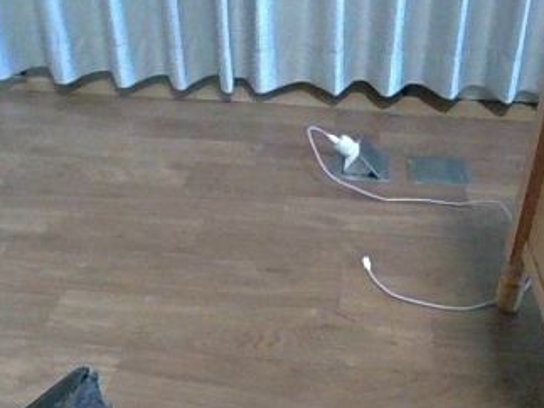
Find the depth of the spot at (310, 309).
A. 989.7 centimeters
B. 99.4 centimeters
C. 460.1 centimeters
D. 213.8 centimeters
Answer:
B. 99.4 centimeters
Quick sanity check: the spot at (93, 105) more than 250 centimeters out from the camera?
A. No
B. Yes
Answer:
A. No
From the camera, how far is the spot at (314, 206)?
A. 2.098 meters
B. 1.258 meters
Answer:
B. 1.258 meters
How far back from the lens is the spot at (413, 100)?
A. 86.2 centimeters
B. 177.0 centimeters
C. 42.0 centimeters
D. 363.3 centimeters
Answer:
B. 177.0 centimeters
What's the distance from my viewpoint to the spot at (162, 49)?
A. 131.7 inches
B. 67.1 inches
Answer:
B. 67.1 inches
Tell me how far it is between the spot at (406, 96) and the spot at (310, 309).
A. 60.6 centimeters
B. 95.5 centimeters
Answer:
B. 95.5 centimeters
